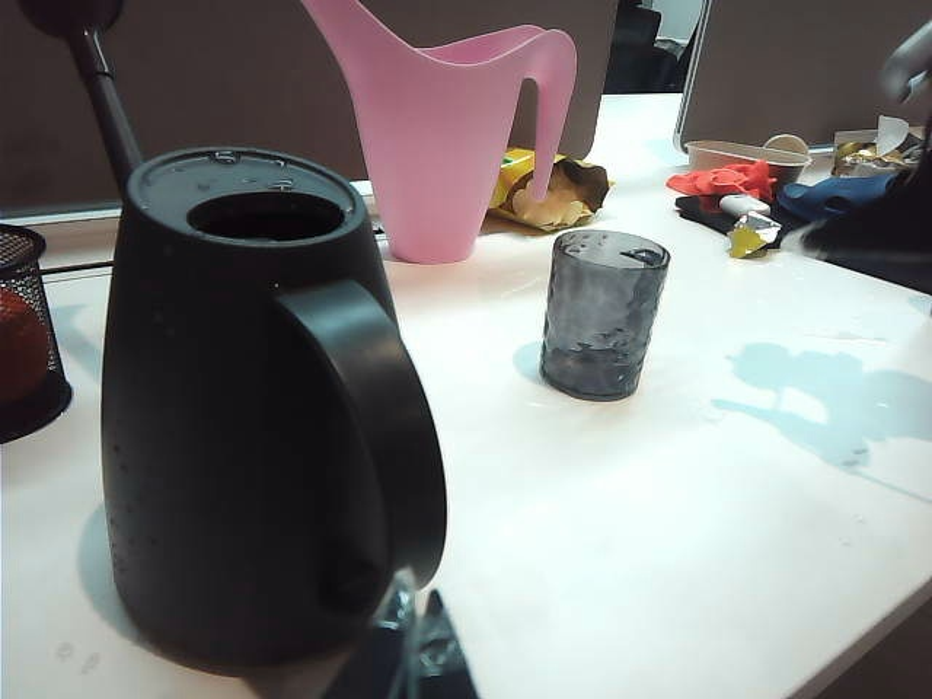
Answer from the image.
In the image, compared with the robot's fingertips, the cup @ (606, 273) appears higher.
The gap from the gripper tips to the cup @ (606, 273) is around 339 millimetres.
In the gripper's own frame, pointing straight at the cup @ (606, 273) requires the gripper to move down.
